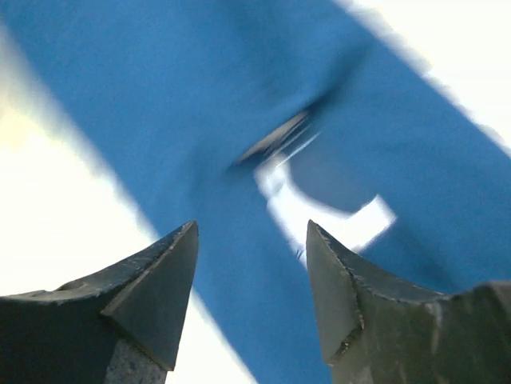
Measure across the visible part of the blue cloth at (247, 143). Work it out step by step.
Physical size: about 21.5 cm
Endpoints: (146, 216), (383, 46)
Size in pixels = sqrt((383 - 146)^2 + (216 - 46)^2) = 292 px
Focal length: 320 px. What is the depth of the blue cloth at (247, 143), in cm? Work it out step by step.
Depth = focal length * physical size / size in pixels = 320 * 21.5 / 292 = 23.6 cm
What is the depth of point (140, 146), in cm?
24.3
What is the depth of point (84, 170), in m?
0.27
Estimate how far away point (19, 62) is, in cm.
27.4
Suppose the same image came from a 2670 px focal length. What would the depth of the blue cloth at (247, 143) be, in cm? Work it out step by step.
Depth = focal length * physical size / size in pixels = 2670 * 21.5 / 292 = 196.6 cm
